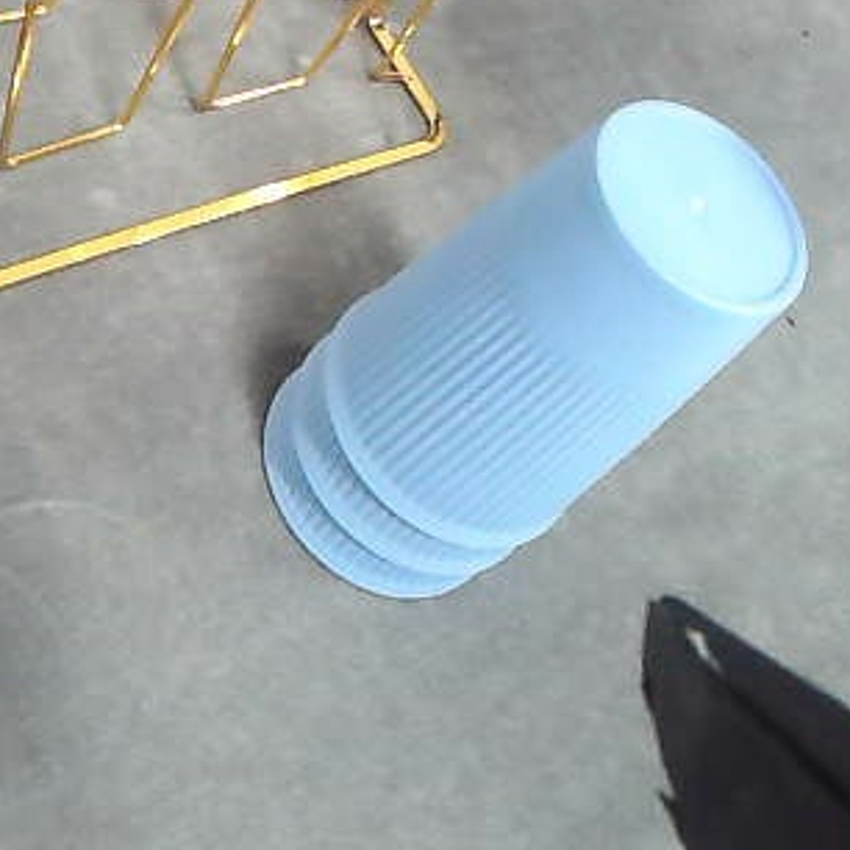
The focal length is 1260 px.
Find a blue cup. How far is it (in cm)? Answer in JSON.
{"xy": [490, 381], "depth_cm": 29.9}
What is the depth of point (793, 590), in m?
0.438
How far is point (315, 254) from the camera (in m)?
0.426
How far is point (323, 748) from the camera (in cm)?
34.2
